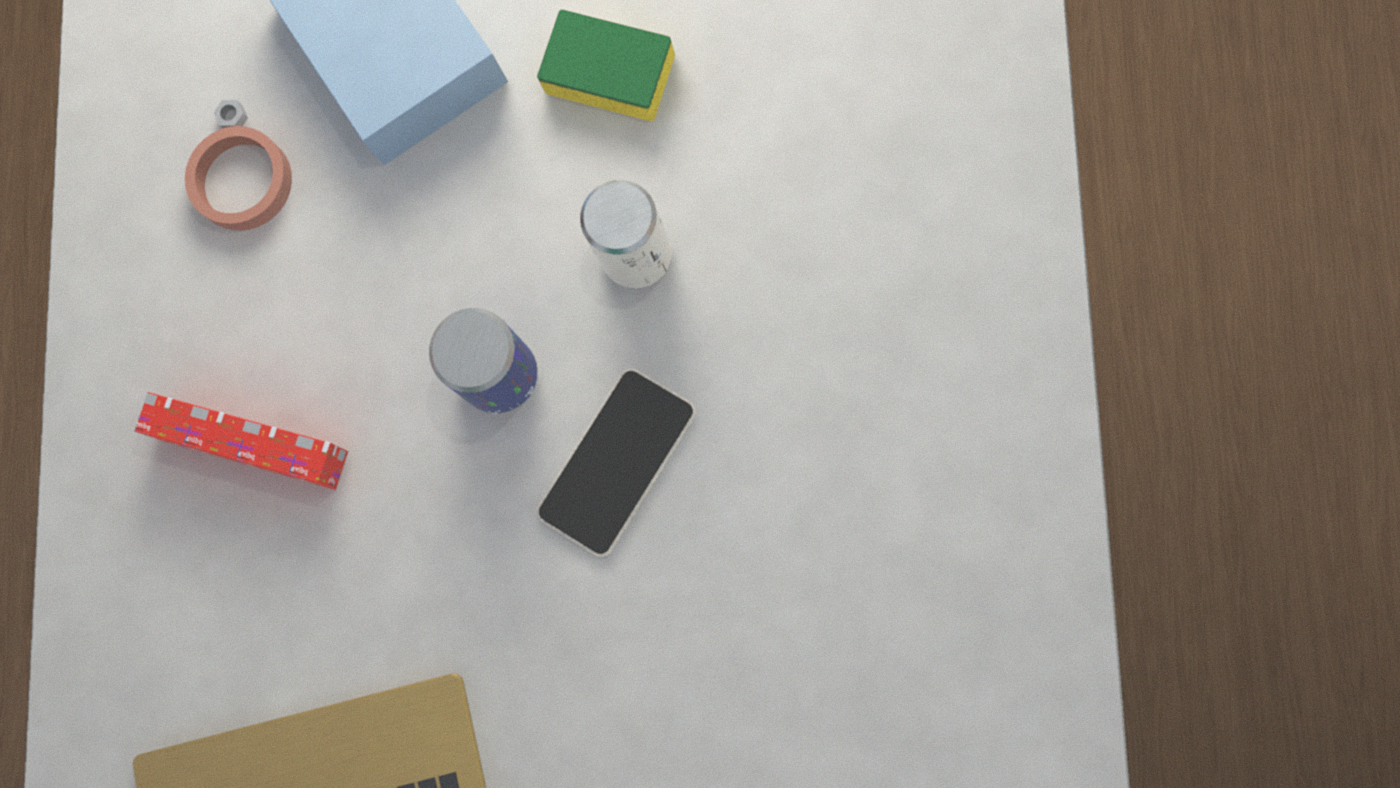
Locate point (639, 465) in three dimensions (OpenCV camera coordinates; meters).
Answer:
(-0.054, 0.064, 1.395)

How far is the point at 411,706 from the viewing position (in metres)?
1.37

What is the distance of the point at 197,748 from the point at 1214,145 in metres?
1.64

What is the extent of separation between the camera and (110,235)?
149.4 centimetres

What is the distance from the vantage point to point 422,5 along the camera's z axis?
1434 millimetres

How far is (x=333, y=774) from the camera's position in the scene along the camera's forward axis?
4.481ft

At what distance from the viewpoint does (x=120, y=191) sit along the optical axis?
1.50 metres

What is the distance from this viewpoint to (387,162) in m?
1.48

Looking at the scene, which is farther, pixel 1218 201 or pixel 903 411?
pixel 1218 201

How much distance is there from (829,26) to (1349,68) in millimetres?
1172

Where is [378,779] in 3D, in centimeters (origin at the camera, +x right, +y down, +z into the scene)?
(-28.0, 33.6, 136.1)

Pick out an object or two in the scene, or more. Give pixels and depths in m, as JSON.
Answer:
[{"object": "phone", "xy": [616, 462], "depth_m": 1.397}, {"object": "nut", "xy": [228, 107], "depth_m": 1.499}]

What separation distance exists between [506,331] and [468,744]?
0.36m

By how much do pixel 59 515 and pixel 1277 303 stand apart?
5.373 feet

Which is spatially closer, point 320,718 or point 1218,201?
point 320,718

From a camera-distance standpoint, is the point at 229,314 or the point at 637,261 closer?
the point at 637,261

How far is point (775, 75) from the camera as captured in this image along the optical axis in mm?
1460

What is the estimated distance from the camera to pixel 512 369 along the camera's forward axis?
52.43 inches
